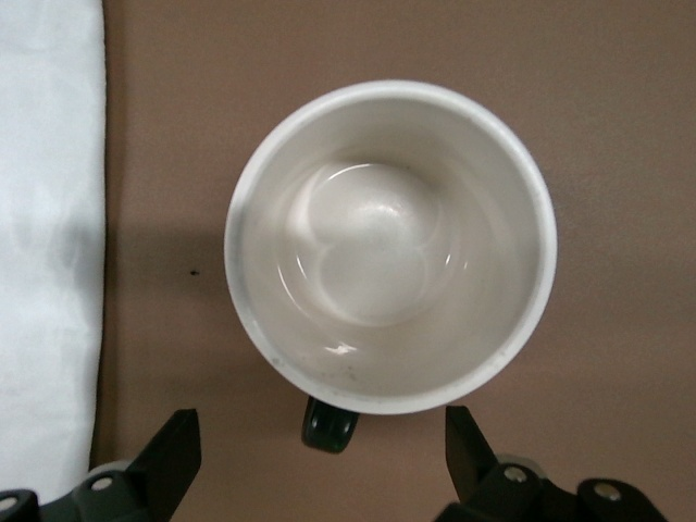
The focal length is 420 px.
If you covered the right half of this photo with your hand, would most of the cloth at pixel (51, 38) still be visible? Yes.
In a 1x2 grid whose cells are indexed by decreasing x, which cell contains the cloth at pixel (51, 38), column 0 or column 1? Column 1.
